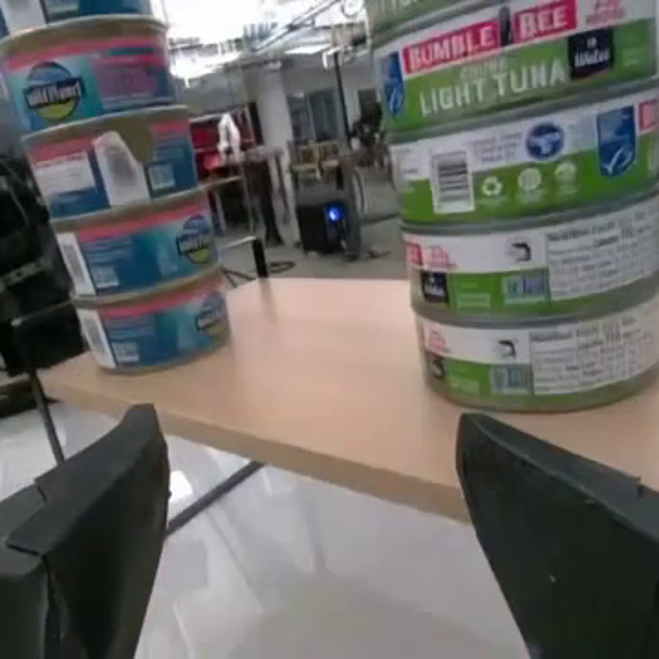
Q: fingertip offset to the blue-labelled tin at (x=112, y=162) in gripper frame? I need it in cm. Answer: left: 8.0 centimetres, up: 3.3 centimetres, forward: 19.2 centimetres
what is distance of the green-labelled tin at (x=559, y=156) to the camera
I need it in cm. Answer: 16.4 centimetres
Align with the green-labelled tin at (x=559, y=156): left or right? Answer: right
To line the tool tip up with the green-labelled tin at (x=559, y=156), do you move up or down in the image? Answer: up
